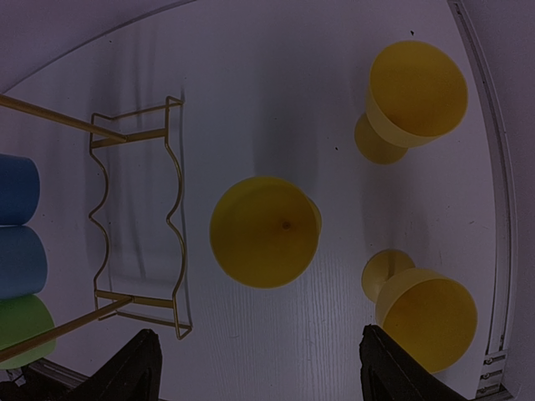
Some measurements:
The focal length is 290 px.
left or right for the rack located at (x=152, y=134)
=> Pretty sure it's left.
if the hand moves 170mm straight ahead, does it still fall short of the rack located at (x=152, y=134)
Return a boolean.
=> true
